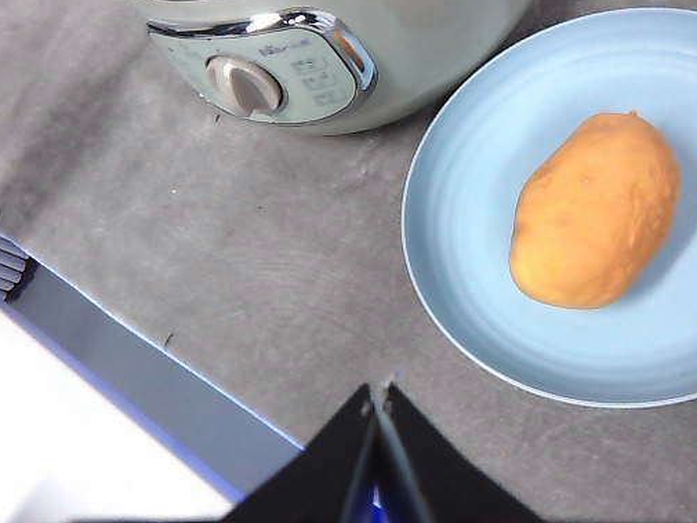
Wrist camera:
Operator: Guess how far the spot at pixel (529, 144) is from the lens. [centimetres]
Robot: 33.3
Operator: please estimate depth for the spot at pixel (406, 250)
[centimetres]
Robot: 31.8
Operator: Please report the distance between the lens and the spot at pixel (188, 290). [centimetres]
Robot: 40.1
